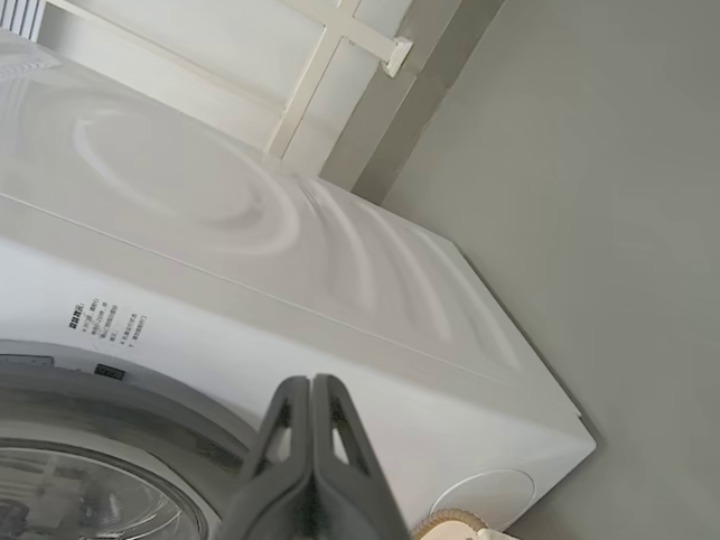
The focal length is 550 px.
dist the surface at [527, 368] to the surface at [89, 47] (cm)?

106.5 cm

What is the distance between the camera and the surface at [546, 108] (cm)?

83.7 cm

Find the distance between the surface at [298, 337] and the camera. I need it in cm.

40.7 cm

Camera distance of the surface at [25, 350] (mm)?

351 mm

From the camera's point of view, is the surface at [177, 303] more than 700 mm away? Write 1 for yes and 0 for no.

0

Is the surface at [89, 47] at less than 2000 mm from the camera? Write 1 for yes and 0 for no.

1

